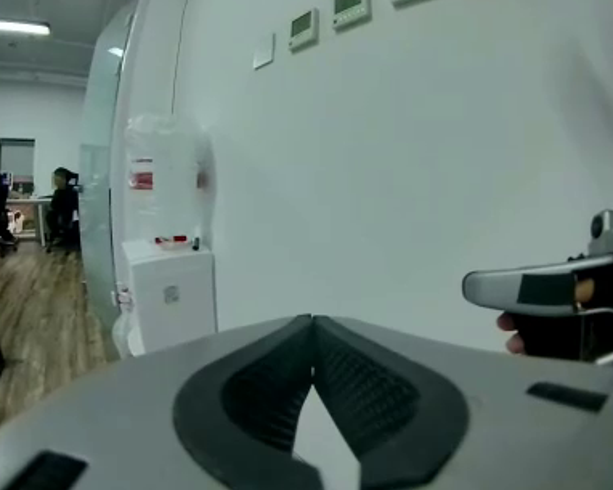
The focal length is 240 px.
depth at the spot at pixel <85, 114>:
1288 mm
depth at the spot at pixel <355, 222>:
437 mm
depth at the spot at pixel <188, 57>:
897 mm
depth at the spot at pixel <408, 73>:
311 mm
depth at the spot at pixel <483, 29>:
215 mm
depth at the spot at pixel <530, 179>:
238 mm
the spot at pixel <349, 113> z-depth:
402 mm
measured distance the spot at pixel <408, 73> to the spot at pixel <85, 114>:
2206 mm
